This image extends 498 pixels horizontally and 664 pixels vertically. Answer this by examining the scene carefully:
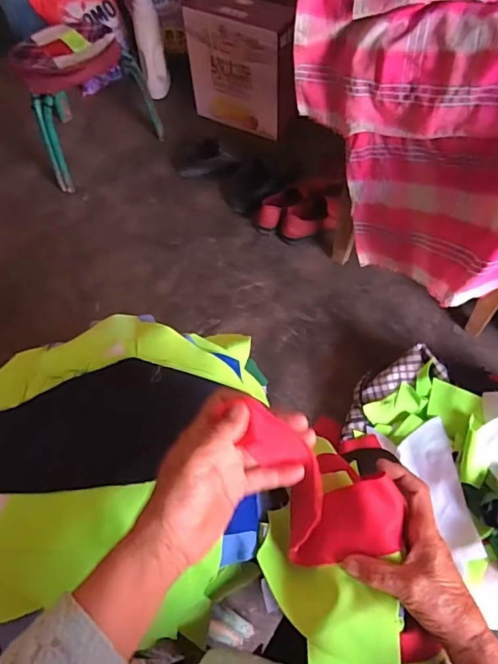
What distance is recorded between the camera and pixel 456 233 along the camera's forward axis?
87.0 cm

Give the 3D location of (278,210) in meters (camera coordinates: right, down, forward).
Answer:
(0.073, -0.300, 1.190)

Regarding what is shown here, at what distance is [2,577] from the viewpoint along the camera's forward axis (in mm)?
413

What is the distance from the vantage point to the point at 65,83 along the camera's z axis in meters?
1.191

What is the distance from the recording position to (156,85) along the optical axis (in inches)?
58.33

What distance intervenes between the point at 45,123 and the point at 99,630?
1.210 m

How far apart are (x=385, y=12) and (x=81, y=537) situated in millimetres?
807

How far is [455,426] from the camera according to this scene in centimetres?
86.1

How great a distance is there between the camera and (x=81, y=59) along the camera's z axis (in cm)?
120.5

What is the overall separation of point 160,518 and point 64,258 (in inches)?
40.70

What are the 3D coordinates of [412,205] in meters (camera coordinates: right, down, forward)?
(0.309, -0.239, 0.917)

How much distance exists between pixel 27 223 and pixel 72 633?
3.758ft

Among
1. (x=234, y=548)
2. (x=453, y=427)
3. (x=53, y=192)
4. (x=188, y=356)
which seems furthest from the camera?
(x=53, y=192)

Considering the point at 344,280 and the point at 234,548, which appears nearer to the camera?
the point at 234,548

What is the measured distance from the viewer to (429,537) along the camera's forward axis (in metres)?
0.398

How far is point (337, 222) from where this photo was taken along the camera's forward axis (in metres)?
1.115

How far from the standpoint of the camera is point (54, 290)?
3.904 ft

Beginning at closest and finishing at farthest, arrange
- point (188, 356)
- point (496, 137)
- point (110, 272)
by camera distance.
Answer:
point (188, 356), point (496, 137), point (110, 272)

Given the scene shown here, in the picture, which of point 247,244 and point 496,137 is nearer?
point 496,137

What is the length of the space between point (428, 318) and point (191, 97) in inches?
39.51

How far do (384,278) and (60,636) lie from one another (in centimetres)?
103.3

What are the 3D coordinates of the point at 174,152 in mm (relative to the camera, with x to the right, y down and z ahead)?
(-217, -527, 1420)

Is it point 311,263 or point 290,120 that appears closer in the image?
point 311,263
